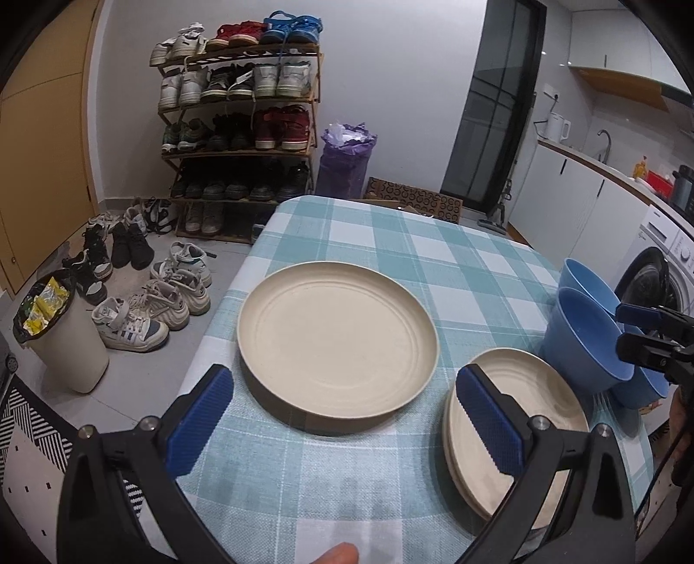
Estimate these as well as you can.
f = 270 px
- Estimate depth: the spot at pixel (204,138).
- 844 millimetres
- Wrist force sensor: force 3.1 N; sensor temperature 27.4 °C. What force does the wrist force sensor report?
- 3.1 N
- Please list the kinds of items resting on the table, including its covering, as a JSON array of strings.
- ["plates", "bowls", "tablecloth"]
- I need to know: is the spot at pixel (342,258) nearer the camera than the spot at pixel (297,185) is?
- Yes
- Find the distance between the shoe rack at (238,152) and the camera.
- 873 millimetres
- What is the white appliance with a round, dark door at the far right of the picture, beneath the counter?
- A washing machine
- Which one is deeper in the image, the spot at pixel (315,136) or the single cream plate at (336,341)?
- The spot at pixel (315,136)
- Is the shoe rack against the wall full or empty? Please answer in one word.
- Full
